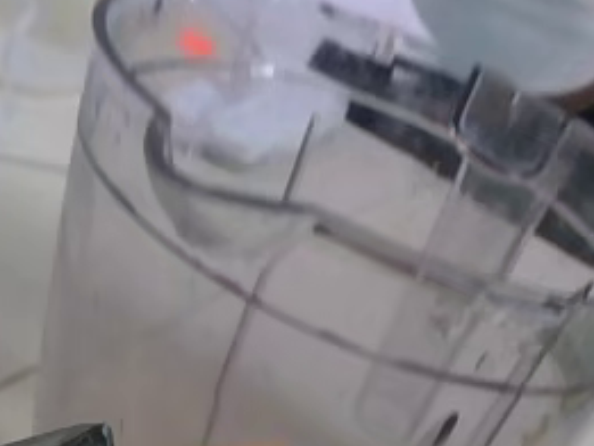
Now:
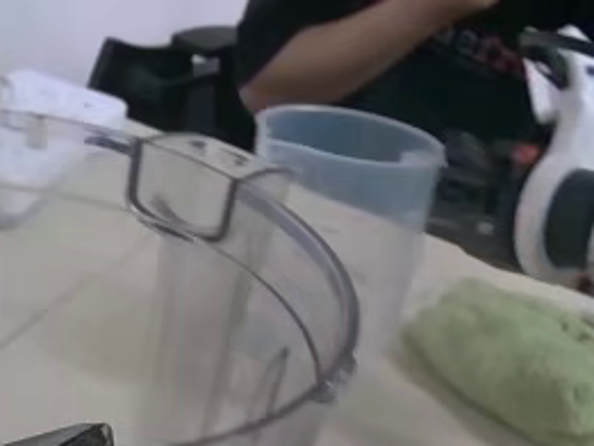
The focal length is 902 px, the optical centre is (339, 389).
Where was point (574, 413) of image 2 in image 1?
out of view
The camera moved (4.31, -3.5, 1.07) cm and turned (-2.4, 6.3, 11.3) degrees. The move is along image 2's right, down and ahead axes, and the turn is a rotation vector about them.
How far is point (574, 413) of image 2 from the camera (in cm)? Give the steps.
Match in image 1: out of view, so can't triangulate
Depth ≈ 46.8 cm
